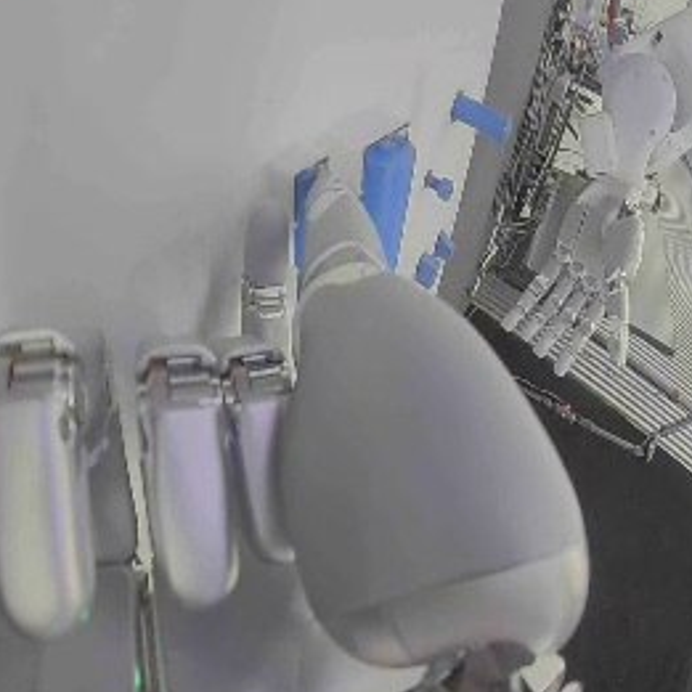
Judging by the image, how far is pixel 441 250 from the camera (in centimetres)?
34.2

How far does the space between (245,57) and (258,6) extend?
15mm

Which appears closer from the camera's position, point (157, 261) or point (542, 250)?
point (157, 261)

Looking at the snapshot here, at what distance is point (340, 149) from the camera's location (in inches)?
6.29

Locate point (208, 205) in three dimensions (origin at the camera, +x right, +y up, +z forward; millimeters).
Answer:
(-48, 39, 115)

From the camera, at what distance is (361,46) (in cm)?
14.0

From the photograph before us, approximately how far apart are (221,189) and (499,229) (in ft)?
2.630

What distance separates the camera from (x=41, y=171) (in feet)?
0.215

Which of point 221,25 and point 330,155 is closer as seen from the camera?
point 221,25

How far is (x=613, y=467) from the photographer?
100.9 centimetres

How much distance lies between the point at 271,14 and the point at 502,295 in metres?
1.238

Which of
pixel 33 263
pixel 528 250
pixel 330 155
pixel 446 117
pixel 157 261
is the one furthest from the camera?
pixel 528 250

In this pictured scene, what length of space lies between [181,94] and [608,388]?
133.0 centimetres

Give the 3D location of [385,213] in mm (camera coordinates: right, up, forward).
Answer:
(19, 50, 164)

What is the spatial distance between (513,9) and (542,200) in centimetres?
60.1

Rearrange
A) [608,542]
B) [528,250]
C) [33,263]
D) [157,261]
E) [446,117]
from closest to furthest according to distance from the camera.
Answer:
[33,263] < [157,261] < [446,117] < [528,250] < [608,542]

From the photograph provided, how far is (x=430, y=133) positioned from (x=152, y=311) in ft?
0.680

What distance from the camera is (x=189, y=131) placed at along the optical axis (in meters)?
0.096

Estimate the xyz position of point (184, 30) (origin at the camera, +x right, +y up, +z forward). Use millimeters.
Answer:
(-46, 71, 79)

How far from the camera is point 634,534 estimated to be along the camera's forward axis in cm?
91.9

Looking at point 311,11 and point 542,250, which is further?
point 542,250

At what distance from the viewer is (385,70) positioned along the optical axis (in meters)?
0.162

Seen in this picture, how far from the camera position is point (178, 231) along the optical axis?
110 mm
